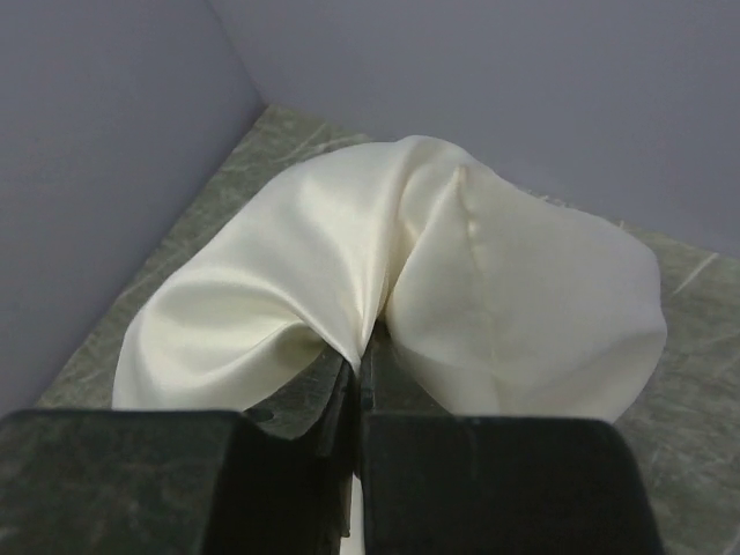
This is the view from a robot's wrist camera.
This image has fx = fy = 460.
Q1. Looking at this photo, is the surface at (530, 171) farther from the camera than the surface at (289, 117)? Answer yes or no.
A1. No.

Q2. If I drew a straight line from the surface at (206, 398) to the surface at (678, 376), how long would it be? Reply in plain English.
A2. Somewhere around 444 mm.

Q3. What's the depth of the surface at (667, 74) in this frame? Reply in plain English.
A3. Maybe 334 mm.

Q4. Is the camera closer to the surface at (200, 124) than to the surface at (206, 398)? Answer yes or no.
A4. No.

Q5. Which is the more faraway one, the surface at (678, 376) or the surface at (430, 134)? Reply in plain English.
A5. the surface at (430, 134)

